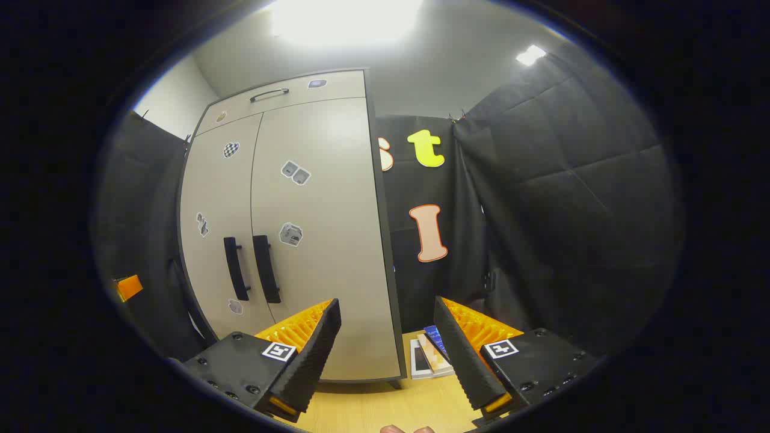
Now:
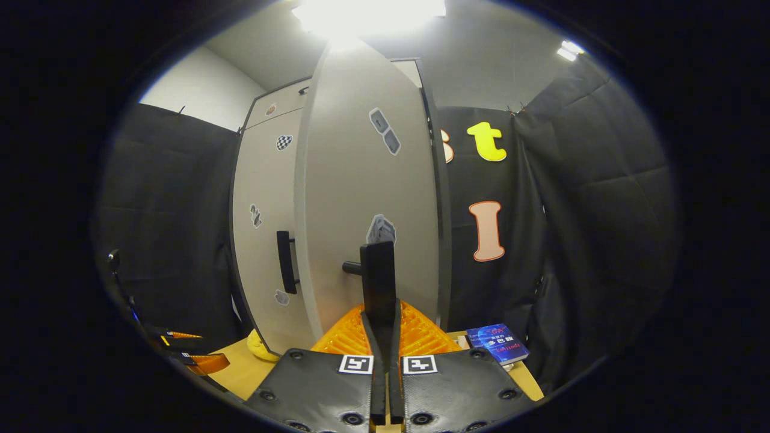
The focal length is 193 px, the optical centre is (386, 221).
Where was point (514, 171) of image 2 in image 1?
[452, 174]
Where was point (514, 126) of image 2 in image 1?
[453, 133]
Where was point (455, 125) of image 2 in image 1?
[396, 133]
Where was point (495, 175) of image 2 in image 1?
[434, 179]
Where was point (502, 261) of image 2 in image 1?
[446, 260]
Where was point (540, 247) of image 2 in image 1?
[483, 244]
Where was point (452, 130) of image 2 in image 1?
[393, 138]
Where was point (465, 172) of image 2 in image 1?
[404, 178]
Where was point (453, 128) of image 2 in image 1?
[394, 136]
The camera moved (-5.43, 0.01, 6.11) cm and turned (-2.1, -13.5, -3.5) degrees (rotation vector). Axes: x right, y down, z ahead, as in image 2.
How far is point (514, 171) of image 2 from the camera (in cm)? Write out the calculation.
Same point in image 1: (452, 174)
Lens distortion: too large to triangulate
Estimated depth ≈ 80.7 cm
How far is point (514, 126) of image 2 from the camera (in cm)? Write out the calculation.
Same point in image 1: (453, 133)
Lens distortion: too large to triangulate
Estimated depth ≈ 81.2 cm
